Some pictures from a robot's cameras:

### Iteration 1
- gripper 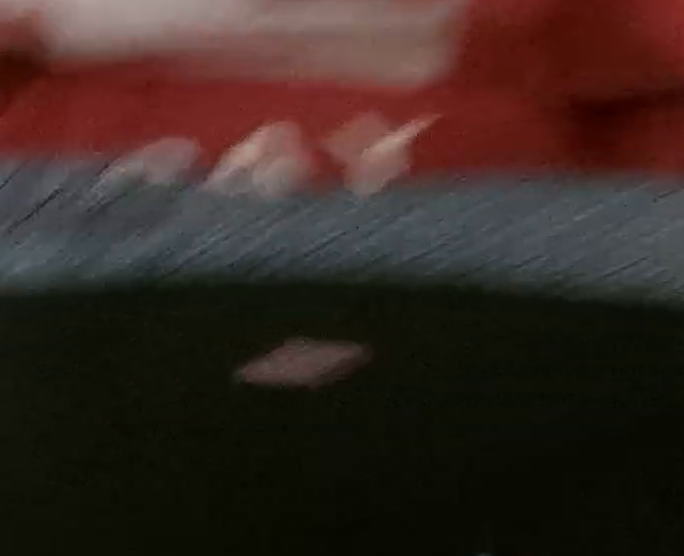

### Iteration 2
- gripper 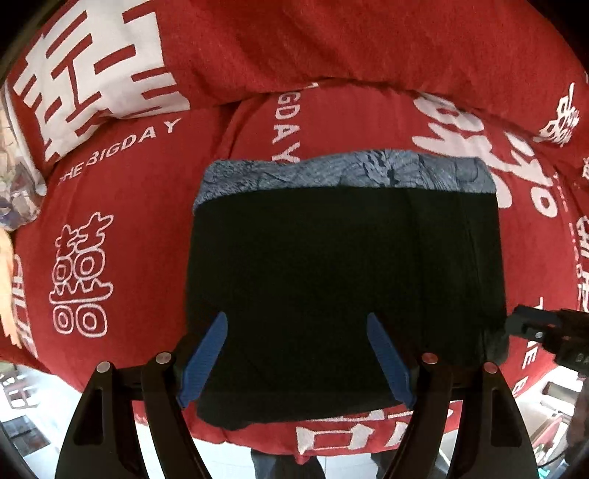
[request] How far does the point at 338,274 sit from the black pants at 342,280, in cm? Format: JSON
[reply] {"estimate_cm": 0.5}
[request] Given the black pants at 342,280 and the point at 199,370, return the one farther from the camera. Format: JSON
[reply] {"estimate": "black pants at 342,280"}
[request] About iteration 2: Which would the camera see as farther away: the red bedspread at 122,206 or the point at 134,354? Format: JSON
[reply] {"estimate": "red bedspread at 122,206"}
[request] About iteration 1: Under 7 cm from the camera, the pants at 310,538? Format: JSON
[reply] {"estimate": false}
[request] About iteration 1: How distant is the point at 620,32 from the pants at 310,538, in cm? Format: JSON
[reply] {"estimate_cm": 15.7}
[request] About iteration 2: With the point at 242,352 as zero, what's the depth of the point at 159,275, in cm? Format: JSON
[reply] {"estimate_cm": 9.3}
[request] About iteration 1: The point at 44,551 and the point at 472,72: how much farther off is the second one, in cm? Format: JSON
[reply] {"estimate_cm": 6.2}
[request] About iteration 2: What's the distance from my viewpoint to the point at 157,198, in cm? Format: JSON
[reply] {"estimate_cm": 24.3}
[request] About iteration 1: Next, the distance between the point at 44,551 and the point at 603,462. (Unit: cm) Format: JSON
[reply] {"estimate_cm": 13.4}
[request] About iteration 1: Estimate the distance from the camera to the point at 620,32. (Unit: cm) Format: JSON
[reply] {"estimate_cm": 15.7}
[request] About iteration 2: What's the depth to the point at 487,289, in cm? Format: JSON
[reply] {"estimate_cm": 13.0}
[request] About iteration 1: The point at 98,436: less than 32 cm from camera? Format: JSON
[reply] {"estimate": true}
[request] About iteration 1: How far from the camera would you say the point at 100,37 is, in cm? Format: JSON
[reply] {"estimate_cm": 16.8}
